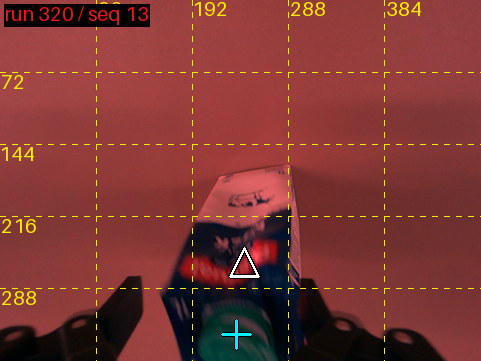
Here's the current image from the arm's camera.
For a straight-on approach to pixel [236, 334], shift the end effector 0.8 cm to the right and 0.5 cm down.
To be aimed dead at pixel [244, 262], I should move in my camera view up.
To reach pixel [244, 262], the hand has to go right.
